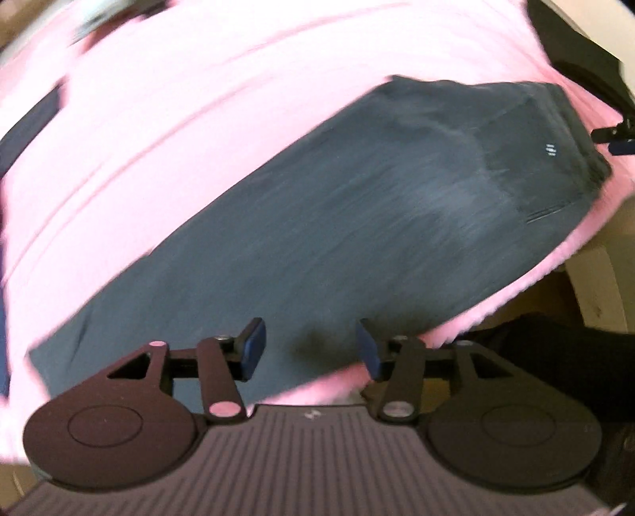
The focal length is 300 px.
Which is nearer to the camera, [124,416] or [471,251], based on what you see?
[124,416]

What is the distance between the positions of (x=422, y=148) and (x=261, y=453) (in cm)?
28.9

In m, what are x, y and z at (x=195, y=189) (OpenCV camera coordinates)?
(-0.128, -0.077, 0.283)

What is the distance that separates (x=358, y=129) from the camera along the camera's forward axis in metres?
0.271

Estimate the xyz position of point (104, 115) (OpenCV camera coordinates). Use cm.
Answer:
(-31.5, -21.8, 30.6)

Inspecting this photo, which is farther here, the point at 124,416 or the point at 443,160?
the point at 443,160

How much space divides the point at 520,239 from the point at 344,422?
27.9 cm

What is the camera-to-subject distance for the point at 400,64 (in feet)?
0.961

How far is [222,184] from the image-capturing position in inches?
11.08

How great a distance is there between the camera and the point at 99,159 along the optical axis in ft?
0.975

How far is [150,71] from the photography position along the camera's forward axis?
31.1cm

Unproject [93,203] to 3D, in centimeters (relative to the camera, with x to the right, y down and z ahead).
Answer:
(-29.1, -7.8, 29.3)

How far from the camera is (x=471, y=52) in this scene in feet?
0.982

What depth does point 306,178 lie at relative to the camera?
0.880 feet

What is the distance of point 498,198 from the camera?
252 mm

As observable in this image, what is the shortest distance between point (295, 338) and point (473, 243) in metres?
0.187

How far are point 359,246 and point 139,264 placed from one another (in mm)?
227

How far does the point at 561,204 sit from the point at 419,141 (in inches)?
7.48

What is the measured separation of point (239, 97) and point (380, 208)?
0.210 meters

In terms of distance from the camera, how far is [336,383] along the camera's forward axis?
24.7cm
